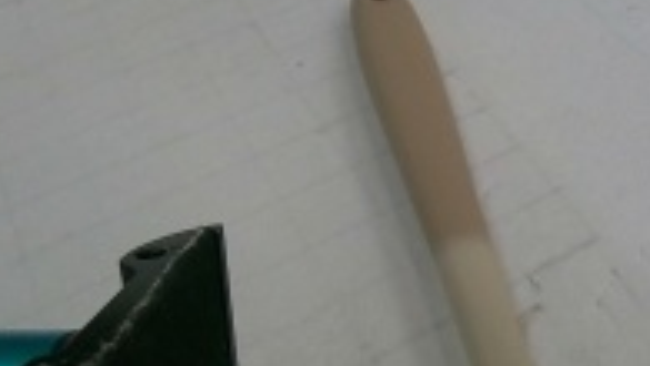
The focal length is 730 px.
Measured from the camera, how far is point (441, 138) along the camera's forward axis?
21.5 centimetres

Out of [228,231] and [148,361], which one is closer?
[148,361]

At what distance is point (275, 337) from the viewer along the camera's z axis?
0.623 ft

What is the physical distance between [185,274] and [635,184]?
0.160 meters

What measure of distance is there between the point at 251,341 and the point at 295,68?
10.1cm

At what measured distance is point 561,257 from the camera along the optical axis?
192mm

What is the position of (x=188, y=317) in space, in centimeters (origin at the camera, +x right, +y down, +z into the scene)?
(-1.6, 1.6, 8.7)

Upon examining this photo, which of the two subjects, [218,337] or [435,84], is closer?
[218,337]

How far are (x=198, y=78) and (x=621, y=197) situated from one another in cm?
14.3

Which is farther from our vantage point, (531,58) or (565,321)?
(531,58)

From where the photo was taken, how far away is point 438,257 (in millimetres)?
192

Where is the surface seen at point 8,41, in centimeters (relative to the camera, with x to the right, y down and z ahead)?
(-11.0, -4.9, 27.7)

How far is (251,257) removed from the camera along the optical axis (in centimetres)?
20.6

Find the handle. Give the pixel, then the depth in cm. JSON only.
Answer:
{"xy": [471, 231], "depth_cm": 19.4}

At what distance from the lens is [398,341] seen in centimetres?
18.4

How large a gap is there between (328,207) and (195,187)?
4.1cm

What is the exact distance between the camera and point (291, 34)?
0.859ft

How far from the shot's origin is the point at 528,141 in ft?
0.719
